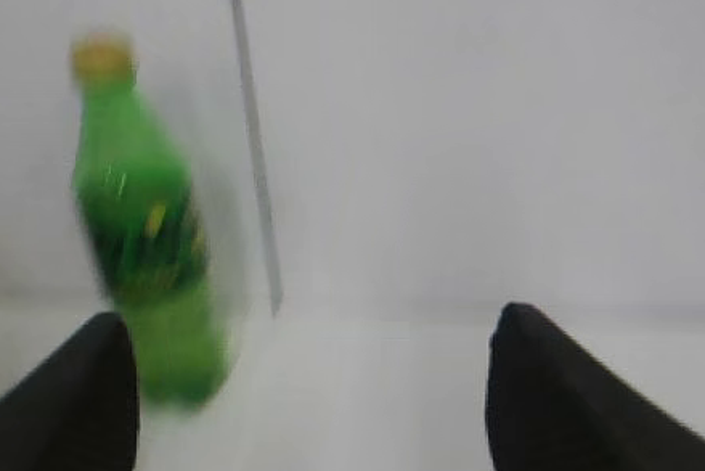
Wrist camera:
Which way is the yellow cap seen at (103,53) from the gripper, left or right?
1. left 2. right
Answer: 1
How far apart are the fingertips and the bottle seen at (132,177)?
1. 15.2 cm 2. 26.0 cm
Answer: 2
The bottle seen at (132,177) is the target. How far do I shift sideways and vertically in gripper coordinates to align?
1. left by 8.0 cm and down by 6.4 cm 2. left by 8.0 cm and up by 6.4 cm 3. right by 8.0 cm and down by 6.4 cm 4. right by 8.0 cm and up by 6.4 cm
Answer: 1
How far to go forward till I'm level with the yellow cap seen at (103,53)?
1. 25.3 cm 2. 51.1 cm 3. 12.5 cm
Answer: 1
